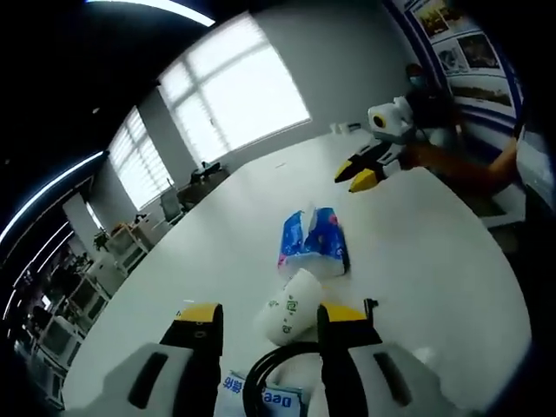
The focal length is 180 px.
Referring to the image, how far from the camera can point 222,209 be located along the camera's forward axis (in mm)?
788

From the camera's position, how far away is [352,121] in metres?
1.673

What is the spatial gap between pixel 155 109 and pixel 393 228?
3197 millimetres

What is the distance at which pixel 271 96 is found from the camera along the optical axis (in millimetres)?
1777

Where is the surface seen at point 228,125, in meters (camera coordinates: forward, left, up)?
(2.078, 0.575, 1.201)

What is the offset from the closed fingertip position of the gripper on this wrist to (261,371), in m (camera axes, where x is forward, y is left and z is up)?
(0.027, 0.012, -0.115)

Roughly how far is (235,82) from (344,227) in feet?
7.387

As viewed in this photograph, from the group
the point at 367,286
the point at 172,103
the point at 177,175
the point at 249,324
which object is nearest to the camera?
the point at 367,286

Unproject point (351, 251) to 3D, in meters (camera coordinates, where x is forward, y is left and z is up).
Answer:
(0.288, -0.130, -0.053)

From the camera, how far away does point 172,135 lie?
2.232 m

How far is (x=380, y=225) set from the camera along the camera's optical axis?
305 millimetres

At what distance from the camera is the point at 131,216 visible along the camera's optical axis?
3.447m

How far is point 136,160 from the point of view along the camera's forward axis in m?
2.673

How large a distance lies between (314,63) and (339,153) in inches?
58.61

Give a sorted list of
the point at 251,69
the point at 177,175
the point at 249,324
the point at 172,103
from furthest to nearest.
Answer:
the point at 177,175
the point at 172,103
the point at 251,69
the point at 249,324

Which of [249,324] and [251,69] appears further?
[251,69]

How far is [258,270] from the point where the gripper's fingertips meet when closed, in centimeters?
23.2

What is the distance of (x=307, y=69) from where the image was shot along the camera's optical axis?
1.463 m

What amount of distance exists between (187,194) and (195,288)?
2211mm

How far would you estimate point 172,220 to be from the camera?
2217mm

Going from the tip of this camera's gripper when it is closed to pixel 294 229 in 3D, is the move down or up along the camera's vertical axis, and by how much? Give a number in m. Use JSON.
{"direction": "up", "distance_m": 0.034}

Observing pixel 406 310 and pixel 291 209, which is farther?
pixel 291 209

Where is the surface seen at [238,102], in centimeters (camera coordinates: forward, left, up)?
(188.6, 43.4, 142.2)

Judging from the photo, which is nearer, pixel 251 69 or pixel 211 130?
pixel 251 69

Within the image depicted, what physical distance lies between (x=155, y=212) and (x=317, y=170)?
341.8cm

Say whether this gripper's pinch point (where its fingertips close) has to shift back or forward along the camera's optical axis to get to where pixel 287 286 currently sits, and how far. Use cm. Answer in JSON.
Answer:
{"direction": "forward", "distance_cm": 8.4}

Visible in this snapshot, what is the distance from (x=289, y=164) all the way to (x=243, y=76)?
5.364 feet
